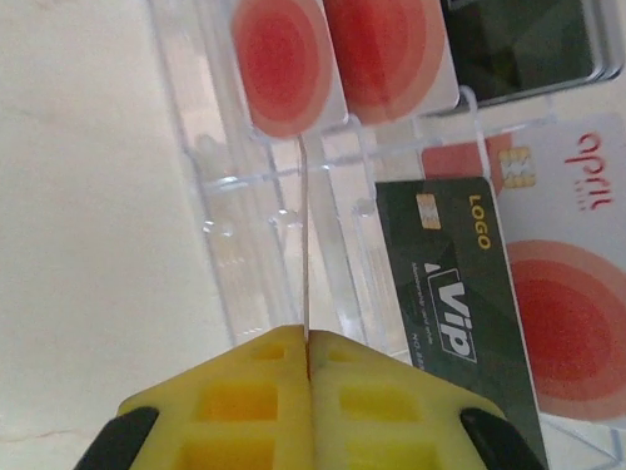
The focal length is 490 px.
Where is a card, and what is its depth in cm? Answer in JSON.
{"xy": [561, 176], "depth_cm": 13.2}
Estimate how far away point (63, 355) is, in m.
0.20
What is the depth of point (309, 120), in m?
0.16
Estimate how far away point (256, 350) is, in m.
0.08
